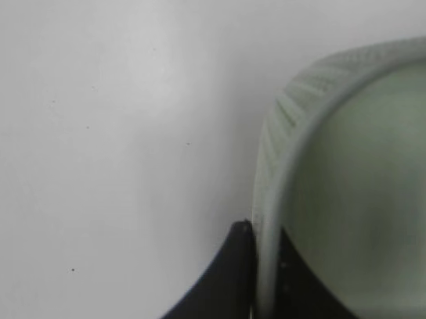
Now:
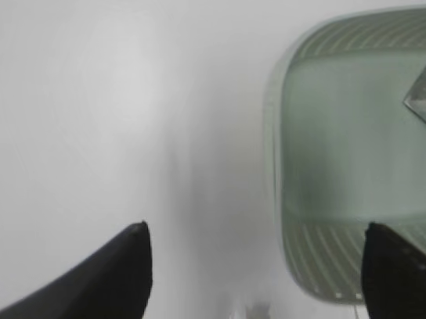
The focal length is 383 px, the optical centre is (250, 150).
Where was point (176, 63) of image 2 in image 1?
[188, 31]
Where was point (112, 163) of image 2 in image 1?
[118, 149]
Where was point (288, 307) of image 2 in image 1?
hidden
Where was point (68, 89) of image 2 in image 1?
[64, 65]
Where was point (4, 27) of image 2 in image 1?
out of view
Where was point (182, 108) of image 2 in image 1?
[196, 85]
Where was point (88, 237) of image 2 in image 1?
[96, 230]
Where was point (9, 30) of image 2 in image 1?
out of view
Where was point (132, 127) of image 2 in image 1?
[139, 108]
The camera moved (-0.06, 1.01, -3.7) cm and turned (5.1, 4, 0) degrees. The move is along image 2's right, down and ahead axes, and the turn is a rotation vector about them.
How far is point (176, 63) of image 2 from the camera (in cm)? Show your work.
In image 1: (188, 31)
Lens distortion: small
Corrected for the turn = (188, 31) rotated by (-5.1, -4, 0) degrees = (162, 66)
Disparity in x = 162 - 176 = -14 px
Pixels from centre = 162 - 250 = -88 px
Depth = (focal length * move right - pixels from centre * move ahead) / disparity = (383 * (-0.06) - (-88) * (-3.7)) / (-14) = (-22.98 - 325.6) / (-14) = -348.58 / (-14) = 24.9 cm
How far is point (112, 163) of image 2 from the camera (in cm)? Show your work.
In image 1: (118, 149)
Lens distortion: small
Corrected for the turn = (118, 149) rotated by (-5.1, -4, 0) degrees = (87, 184)
Disparity in x = 87 - 112 = -25 px
Pixels from centre = 87 - 250 = -163 px
Depth = (focal length * move right - pixels from centre * move ahead) / disparity = (383 * (-0.06) - (-163) * (-3.7)) / (-25) = (-22.98 - 603.1) / (-25) = -626.08 / (-25) = 25.0 cm
